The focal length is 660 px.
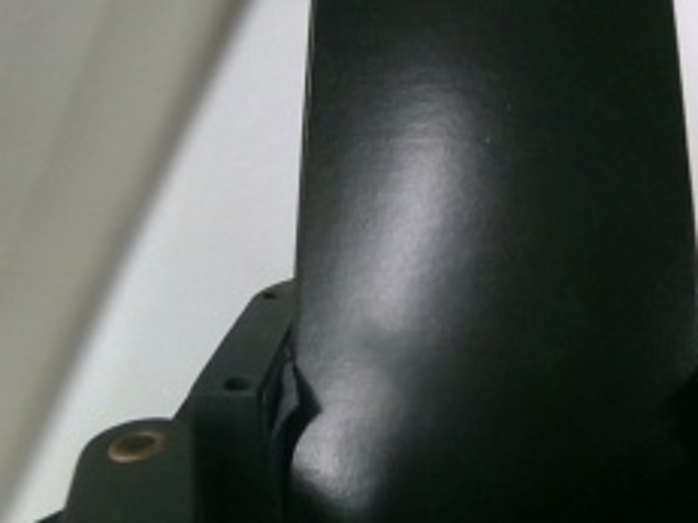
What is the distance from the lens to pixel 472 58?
0.09 metres

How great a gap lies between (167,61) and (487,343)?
11.2 centimetres

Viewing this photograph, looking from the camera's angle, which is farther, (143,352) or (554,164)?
(143,352)

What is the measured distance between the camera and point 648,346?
0.251 feet

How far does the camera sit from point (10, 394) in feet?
0.52

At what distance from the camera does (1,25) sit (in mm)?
119

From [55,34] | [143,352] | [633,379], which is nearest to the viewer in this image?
[633,379]

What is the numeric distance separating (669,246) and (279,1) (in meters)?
0.12

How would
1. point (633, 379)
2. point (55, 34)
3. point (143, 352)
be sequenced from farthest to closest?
point (143, 352), point (55, 34), point (633, 379)

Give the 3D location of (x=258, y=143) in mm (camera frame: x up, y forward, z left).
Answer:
(28, 161, 21)

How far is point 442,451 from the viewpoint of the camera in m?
0.08

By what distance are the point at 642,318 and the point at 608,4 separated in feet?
0.14

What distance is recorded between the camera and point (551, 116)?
0.09m

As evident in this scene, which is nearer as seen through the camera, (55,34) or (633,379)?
(633,379)

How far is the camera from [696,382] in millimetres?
75

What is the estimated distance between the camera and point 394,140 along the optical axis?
0.285 ft

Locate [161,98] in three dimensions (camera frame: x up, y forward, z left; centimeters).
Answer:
(3.8, 15.9, 4.3)

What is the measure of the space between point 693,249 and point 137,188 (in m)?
0.12

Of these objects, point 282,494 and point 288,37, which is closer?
point 282,494

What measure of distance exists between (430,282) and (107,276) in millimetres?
104

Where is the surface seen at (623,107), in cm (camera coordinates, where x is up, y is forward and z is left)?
(2.0, 8.4, -3.6)

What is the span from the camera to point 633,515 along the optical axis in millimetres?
72

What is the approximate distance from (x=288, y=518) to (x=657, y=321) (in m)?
0.05
